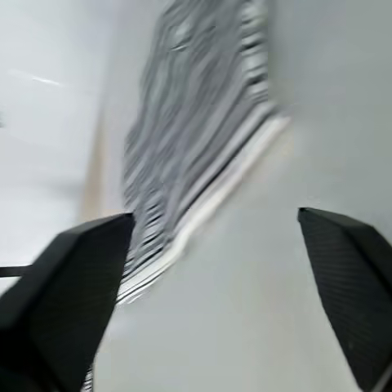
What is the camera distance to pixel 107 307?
7.6 centimetres

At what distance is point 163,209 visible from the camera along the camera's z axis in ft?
0.868

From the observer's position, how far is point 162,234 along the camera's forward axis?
0.256 metres

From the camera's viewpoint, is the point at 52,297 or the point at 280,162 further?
the point at 280,162

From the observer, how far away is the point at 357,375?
61mm

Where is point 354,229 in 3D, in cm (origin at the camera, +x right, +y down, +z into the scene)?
(4.4, 0.9, 6.7)

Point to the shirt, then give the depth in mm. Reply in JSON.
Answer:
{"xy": [198, 131], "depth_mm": 240}

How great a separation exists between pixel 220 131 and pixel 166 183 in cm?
9.1

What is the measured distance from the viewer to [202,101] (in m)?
0.245

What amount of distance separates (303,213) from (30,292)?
89mm

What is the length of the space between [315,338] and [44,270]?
0.138 meters

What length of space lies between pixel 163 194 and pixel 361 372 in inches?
9.12

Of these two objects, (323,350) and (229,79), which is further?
(229,79)

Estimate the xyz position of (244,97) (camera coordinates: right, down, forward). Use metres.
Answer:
(0.037, -0.076, 0.194)

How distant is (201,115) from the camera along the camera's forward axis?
242 mm

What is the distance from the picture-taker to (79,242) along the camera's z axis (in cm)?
6.5

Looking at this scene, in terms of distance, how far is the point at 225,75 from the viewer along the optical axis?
220 mm

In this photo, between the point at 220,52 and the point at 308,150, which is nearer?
the point at 308,150
